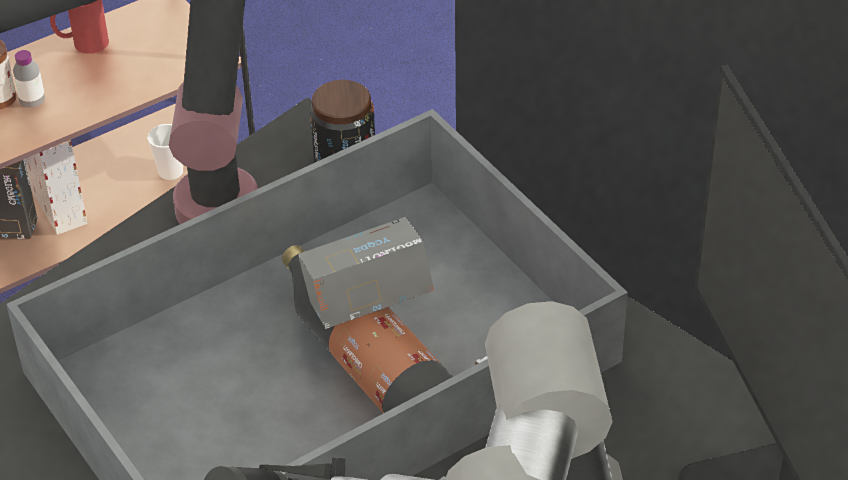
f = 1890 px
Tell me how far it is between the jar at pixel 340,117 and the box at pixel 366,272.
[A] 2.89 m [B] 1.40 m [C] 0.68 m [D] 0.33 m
[D] 0.33 m
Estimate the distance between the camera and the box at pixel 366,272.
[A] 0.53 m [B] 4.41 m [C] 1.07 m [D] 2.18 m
[D] 2.18 m
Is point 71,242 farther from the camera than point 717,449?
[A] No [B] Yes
[B] Yes
